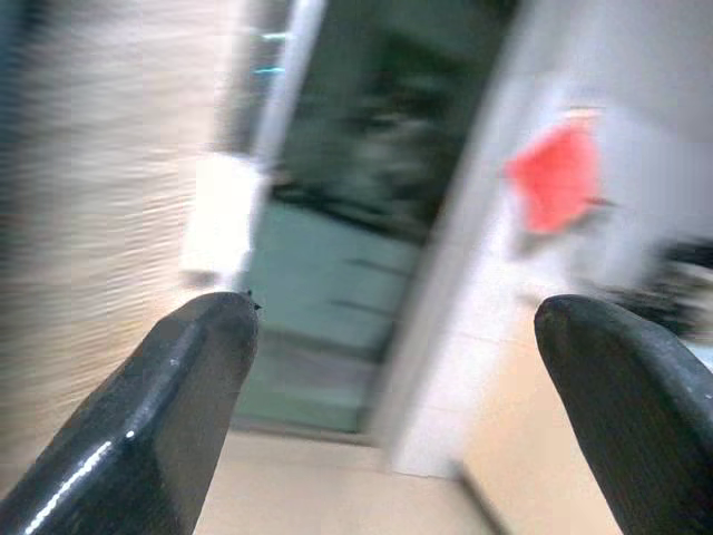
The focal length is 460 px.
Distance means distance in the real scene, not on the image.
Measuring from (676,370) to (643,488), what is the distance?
18 mm

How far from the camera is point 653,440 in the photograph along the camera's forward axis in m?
0.065

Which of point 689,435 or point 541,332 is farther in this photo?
point 541,332

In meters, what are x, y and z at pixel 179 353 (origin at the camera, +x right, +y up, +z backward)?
(-0.027, -0.012, -0.068)

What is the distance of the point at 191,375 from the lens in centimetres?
6.7

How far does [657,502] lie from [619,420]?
0.012m

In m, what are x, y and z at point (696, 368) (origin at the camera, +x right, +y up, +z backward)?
(0.048, -0.014, -0.066)

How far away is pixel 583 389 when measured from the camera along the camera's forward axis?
83 mm

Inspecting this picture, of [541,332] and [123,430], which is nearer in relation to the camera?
[123,430]

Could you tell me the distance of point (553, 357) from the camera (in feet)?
0.313

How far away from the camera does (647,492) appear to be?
0.067 meters

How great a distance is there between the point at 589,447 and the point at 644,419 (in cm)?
1.8

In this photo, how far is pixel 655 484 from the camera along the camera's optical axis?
6.5cm

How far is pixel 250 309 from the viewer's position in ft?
0.317

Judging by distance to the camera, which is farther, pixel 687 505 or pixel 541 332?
pixel 541 332

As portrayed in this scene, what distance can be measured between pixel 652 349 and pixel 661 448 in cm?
1.4

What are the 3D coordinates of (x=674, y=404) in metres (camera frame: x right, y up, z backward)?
(0.042, -0.018, -0.062)

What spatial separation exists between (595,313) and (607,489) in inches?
1.18

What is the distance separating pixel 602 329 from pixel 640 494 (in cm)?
2.6

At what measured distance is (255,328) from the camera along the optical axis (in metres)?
0.099

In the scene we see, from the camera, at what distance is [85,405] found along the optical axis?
0.202 feet
